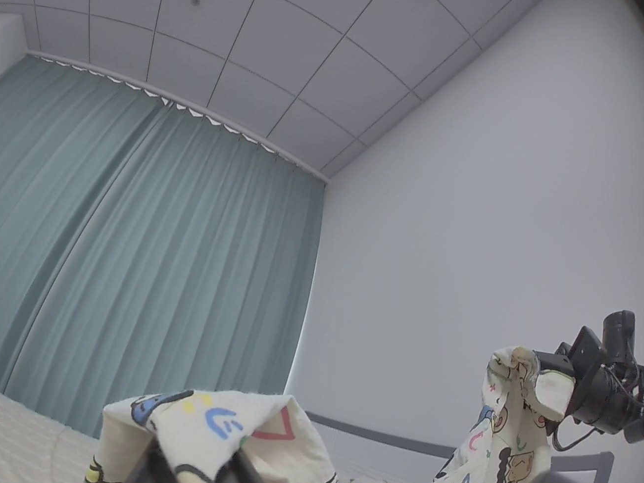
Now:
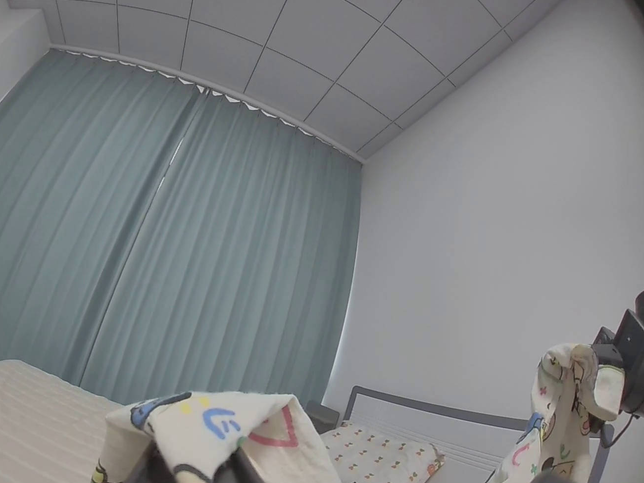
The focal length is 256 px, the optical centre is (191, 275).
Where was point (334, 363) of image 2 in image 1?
[286, 387]
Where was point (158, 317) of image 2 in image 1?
[91, 326]
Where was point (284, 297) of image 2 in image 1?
[231, 313]
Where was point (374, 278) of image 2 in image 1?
[330, 297]
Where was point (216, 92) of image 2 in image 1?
[180, 106]
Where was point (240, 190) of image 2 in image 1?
[191, 201]
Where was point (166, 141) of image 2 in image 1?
[121, 149]
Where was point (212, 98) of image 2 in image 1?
[175, 111]
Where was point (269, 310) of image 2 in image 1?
[213, 326]
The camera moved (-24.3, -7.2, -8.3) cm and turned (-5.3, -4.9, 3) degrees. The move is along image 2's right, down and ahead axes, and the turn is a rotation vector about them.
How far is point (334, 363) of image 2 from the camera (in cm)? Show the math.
Same point in image 1: (286, 387)
Lens distortion: too large to triangulate
Estimated depth: about 172.6 cm
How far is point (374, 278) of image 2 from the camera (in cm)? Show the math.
Same point in image 1: (330, 297)
Lens distortion: too large to triangulate
Estimated depth: about 162.0 cm
